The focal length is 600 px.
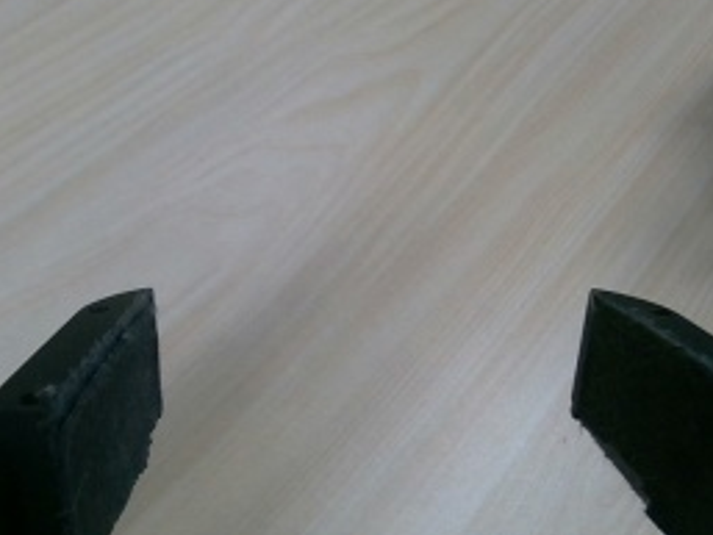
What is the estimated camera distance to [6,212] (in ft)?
0.653

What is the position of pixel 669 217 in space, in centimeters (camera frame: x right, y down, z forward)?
(14.2, -2.3, 28.4)

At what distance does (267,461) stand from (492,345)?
0.096 metres

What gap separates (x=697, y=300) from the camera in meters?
0.270

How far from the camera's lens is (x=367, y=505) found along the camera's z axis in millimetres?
198

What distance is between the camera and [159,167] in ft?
0.728

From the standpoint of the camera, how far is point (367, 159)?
0.250 metres

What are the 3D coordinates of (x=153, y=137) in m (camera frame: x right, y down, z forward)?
(-0.077, -0.050, 0.226)

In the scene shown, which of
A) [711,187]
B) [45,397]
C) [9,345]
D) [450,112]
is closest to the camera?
[45,397]

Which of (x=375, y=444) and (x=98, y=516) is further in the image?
(x=375, y=444)

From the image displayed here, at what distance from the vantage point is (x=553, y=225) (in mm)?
263

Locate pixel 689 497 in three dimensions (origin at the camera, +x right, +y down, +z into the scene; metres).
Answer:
(0.041, 0.029, 0.076)

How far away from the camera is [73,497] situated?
6.5 centimetres

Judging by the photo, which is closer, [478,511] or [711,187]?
[478,511]

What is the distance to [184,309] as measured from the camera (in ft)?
0.673

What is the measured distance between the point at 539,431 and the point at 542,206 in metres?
0.096

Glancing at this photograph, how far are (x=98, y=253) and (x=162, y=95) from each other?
71 mm

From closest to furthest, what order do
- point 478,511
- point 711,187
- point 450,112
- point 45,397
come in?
point 45,397 → point 478,511 → point 450,112 → point 711,187

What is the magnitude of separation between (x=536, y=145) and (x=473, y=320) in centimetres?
9.4

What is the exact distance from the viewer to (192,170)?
226 millimetres

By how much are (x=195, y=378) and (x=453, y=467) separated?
0.095m

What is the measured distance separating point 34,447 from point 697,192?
30.8 centimetres
